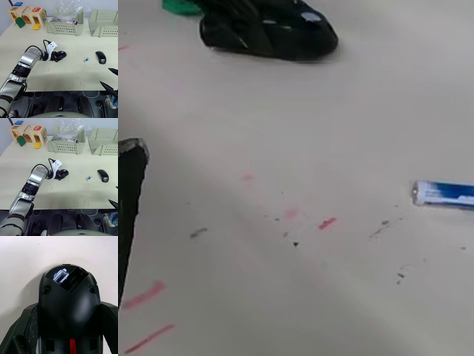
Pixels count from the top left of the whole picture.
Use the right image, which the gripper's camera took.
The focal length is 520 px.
The z-distance from the camera to pixel (293, 336) is 22 cm.
Seen from the camera, pixel (120, 42) lies further off than pixel (323, 299) by about 15 cm.
Out of pixel (286, 229) and pixel (274, 321), the one further from the camera is pixel (286, 229).
The depth of pixel (418, 299) is 24 cm.
In camera coordinates, pixel (341, 250) has a depth of 26 cm.
The distance separating pixel (293, 336) and pixel (418, 299) is roughly 6 cm.
